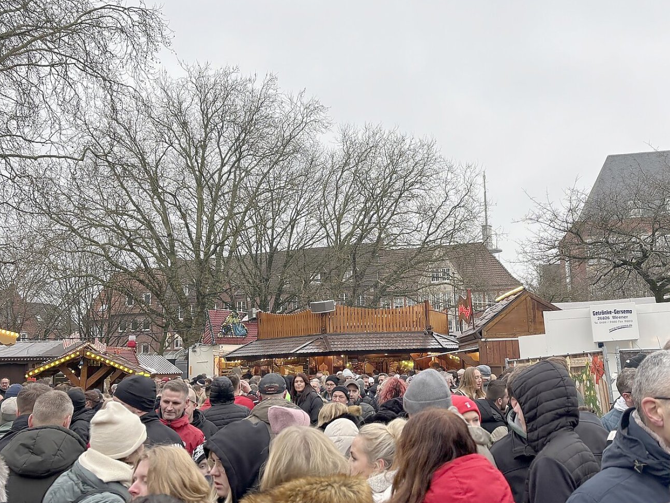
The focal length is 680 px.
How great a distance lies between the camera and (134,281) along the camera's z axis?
33.6 meters

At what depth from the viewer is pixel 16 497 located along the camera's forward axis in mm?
3939

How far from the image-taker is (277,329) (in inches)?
984

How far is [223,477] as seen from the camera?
3.62 meters

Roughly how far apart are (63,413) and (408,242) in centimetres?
3216

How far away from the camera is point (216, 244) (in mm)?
33602

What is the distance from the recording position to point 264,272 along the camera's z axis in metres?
38.1

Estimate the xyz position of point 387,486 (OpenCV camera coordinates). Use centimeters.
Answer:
(28, 124, 362)

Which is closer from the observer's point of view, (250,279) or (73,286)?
(73,286)

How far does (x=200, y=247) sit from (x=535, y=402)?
3160cm

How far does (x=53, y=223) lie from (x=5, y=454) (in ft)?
31.5

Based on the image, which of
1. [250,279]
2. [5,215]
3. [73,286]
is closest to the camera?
[5,215]

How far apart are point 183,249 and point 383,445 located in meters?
30.9

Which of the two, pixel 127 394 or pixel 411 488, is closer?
pixel 411 488

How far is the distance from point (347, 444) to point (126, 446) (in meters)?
1.54

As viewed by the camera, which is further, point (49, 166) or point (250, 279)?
point (250, 279)

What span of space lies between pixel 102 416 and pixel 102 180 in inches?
354

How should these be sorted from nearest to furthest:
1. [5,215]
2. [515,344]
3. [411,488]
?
[411,488] → [5,215] → [515,344]

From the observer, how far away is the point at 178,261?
33.5m

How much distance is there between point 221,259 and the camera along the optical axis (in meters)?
34.4

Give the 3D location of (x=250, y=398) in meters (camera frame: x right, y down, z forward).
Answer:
(-1.30, 2.26, 10.43)

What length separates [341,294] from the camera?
35.6 m

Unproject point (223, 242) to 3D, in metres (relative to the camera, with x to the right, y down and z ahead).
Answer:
(-5.46, -0.43, 33.27)
